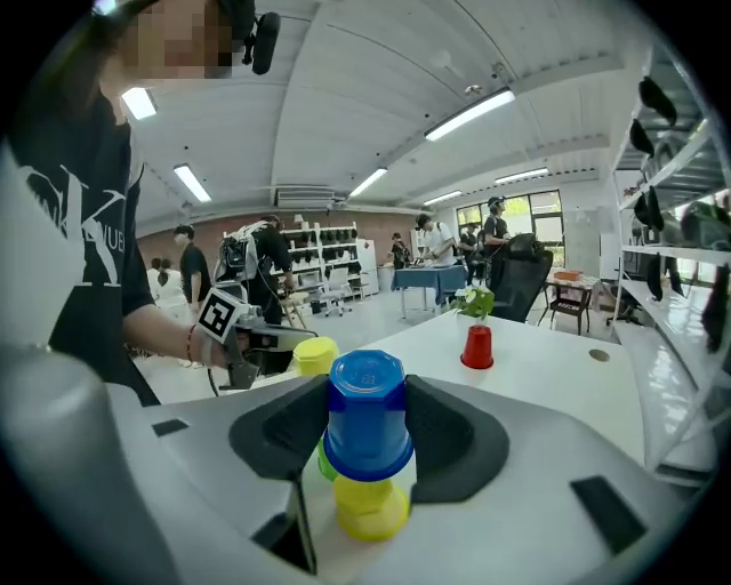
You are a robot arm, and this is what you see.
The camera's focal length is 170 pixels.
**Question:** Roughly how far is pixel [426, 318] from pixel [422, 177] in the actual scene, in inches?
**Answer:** 131.1 inches

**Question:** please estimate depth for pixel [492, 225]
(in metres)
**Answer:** 1.835 metres

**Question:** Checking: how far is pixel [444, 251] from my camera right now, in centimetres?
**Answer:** 225.4 centimetres

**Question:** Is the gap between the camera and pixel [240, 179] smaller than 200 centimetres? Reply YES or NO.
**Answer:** NO

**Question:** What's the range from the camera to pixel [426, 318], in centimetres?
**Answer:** 259.6 centimetres

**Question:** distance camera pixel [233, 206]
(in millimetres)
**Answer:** 3317 millimetres

